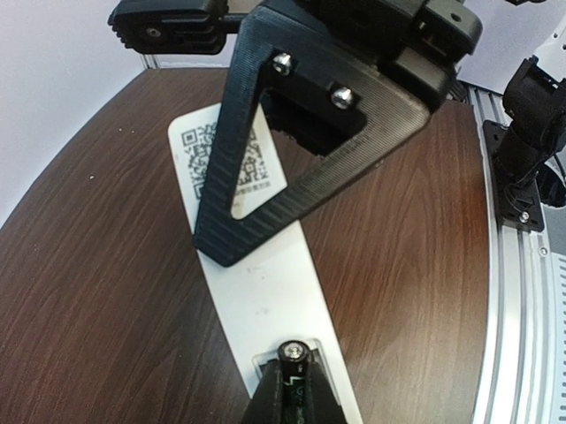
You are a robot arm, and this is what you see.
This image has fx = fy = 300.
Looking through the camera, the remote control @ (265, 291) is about 92 millimetres away.
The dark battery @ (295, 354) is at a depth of 84 millimetres.
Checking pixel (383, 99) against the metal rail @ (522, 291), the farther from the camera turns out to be the metal rail @ (522, 291).
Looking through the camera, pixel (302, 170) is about 351 millimetres away.
